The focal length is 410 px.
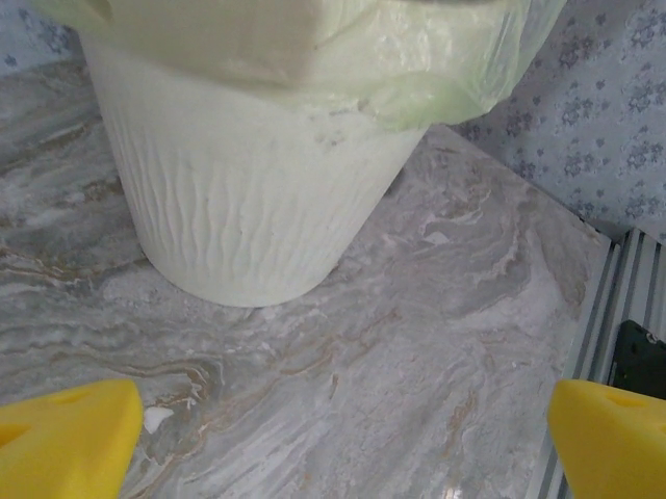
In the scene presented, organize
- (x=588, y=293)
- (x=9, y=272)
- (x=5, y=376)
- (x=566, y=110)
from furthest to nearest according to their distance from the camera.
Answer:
1. (x=566, y=110)
2. (x=588, y=293)
3. (x=9, y=272)
4. (x=5, y=376)

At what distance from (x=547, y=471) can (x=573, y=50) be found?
21.62 inches

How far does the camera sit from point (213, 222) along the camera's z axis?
0.270m

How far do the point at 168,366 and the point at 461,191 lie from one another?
439 mm

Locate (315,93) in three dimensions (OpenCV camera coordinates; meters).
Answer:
(-0.010, -0.069, 0.178)

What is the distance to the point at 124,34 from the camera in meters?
0.167

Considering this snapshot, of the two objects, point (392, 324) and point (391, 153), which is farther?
point (392, 324)

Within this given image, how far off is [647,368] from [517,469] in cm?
20.6

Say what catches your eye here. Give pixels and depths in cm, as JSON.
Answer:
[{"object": "pale green liner", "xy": [437, 62], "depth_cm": 17.1}]

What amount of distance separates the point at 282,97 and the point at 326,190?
7.9 cm

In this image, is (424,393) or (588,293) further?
(588,293)

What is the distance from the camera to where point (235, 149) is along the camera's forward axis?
0.210m

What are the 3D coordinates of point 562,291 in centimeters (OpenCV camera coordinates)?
(29.2, 5.4, 52.7)

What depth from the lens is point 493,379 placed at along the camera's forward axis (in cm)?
42.2

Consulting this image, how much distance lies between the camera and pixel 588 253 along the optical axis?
0.588 metres

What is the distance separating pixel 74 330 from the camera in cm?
33.3

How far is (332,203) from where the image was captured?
0.873 feet

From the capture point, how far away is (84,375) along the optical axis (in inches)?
12.47
